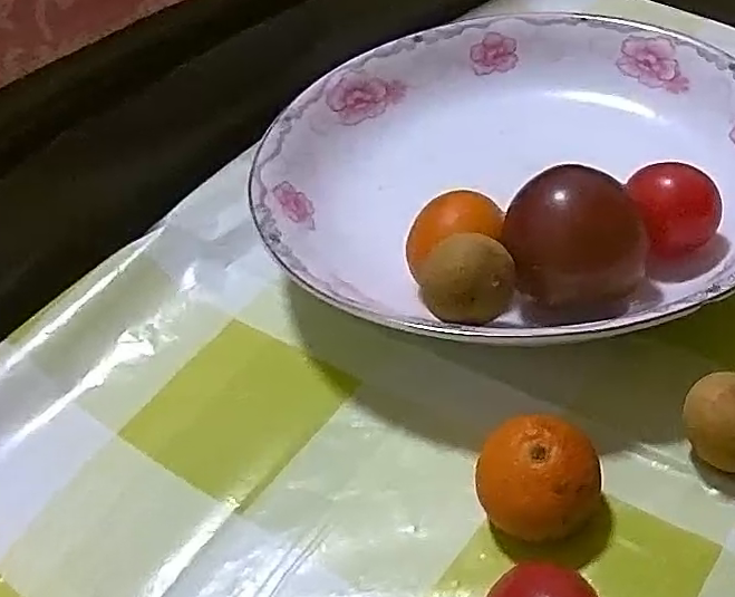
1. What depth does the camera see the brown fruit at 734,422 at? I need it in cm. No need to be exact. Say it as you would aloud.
Eighteen centimetres.
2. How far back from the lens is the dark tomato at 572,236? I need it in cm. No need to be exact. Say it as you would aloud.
Twenty-one centimetres.
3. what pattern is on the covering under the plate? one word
checked
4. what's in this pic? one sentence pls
A white plate with pink flowers holds some small round fruits in orange, tan, dark brownish-red and red, with a few more round fruits on the checked cloth in front of it.
